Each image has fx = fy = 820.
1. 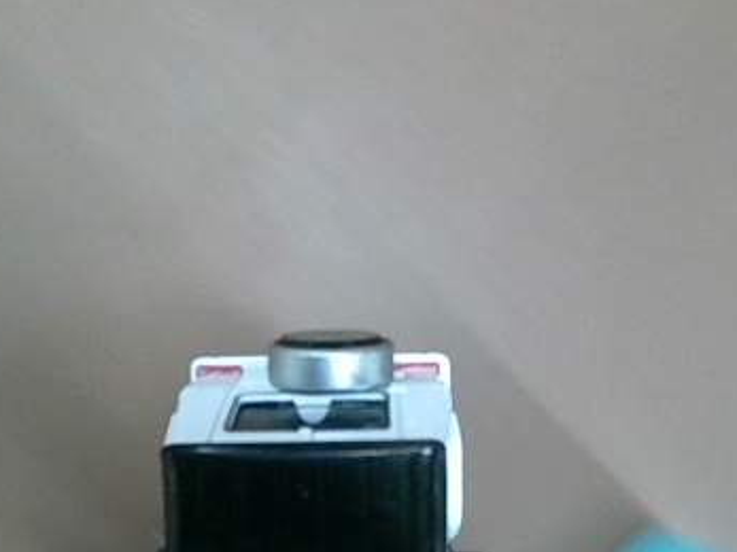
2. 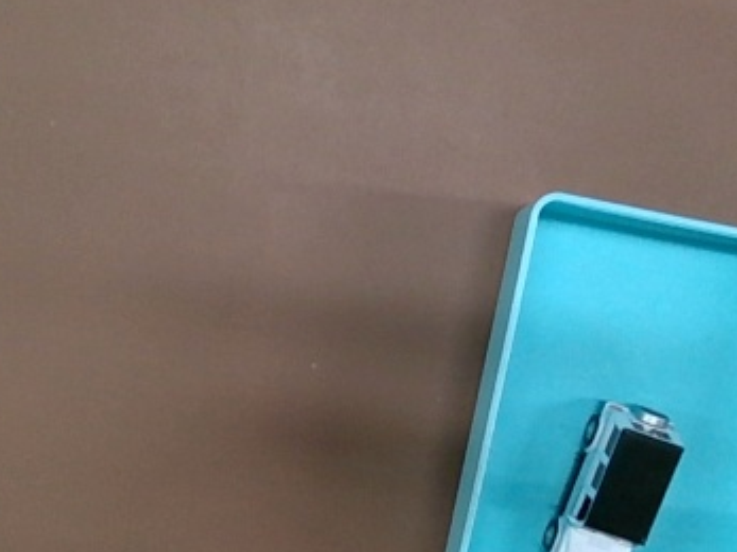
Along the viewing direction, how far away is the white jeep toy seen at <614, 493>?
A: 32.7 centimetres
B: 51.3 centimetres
B
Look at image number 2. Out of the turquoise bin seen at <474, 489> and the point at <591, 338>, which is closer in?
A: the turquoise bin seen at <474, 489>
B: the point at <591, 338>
A
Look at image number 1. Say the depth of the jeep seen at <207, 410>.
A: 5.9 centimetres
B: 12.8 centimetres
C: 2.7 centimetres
B
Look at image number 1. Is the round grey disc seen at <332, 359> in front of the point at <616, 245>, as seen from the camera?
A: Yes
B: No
A
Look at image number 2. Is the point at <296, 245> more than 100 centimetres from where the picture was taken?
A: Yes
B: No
B
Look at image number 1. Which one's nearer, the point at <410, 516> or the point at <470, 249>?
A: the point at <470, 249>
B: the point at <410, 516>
B
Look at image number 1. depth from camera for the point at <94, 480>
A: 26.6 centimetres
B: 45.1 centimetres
A
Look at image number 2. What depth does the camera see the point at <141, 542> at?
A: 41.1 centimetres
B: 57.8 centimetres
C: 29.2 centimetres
B
